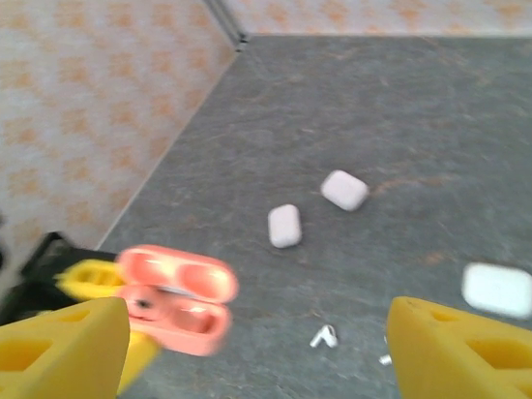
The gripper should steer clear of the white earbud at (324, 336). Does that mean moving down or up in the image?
up

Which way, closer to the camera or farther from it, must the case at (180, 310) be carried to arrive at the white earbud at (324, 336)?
farther

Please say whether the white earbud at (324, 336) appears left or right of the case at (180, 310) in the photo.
right

